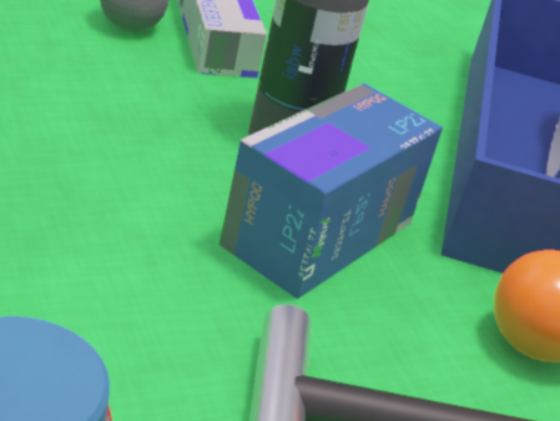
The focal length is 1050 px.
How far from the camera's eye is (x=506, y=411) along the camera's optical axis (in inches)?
22.33

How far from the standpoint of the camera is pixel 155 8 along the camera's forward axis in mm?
808

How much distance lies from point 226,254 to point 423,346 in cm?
12.9

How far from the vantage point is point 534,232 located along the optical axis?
0.648m

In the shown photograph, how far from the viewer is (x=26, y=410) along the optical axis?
0.320 m

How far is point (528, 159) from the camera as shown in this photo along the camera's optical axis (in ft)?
2.589

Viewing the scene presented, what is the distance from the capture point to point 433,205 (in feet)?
2.354

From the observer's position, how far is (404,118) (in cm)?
64.8

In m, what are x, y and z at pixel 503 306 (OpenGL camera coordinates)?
(0.126, -0.054, -0.589)

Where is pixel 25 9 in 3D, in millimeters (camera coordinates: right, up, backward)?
(-200, 158, -830)

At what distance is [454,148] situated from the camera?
78.7 centimetres

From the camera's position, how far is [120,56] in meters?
0.798

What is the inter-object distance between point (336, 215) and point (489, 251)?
0.127 metres

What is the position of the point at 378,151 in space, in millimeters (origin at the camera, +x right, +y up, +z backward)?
(57, 34, -609)
